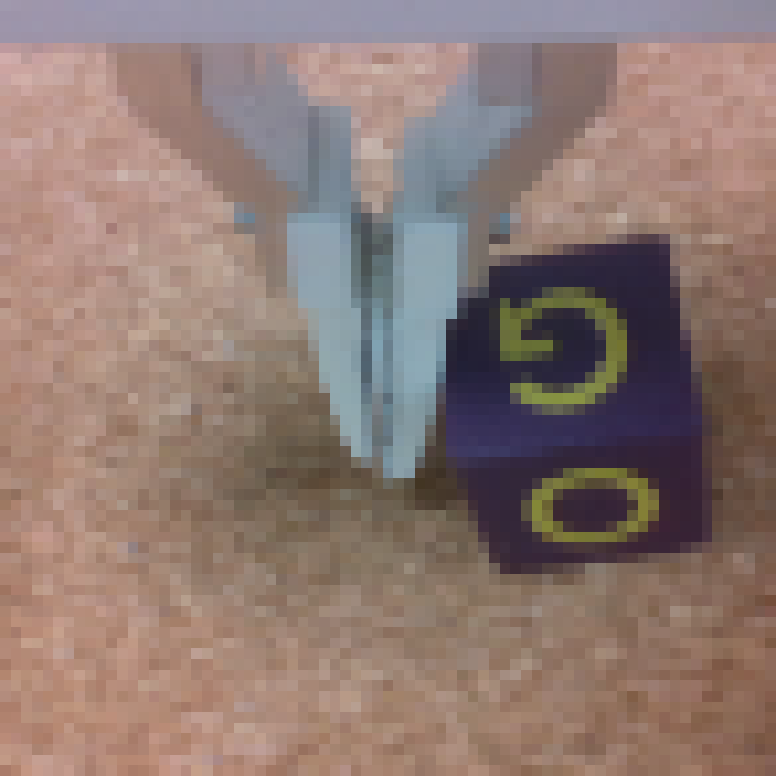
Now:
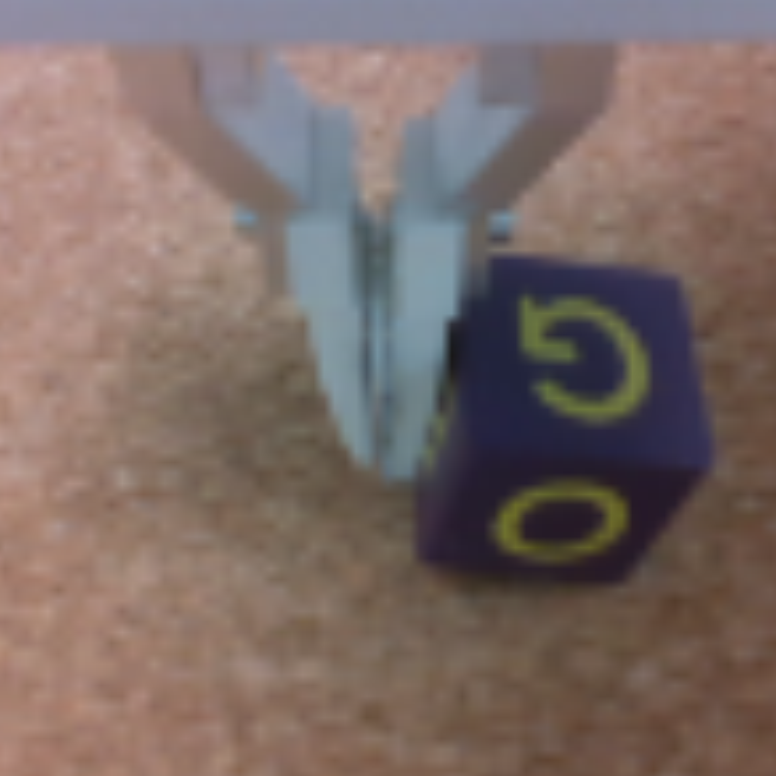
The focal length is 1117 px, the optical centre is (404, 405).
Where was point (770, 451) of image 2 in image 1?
out of view
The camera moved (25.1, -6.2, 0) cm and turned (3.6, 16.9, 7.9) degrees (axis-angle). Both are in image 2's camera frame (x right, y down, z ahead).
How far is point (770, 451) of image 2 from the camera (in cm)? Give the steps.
Match in image 1: out of view, so can't triangulate
Depth ≈ 18.8 cm
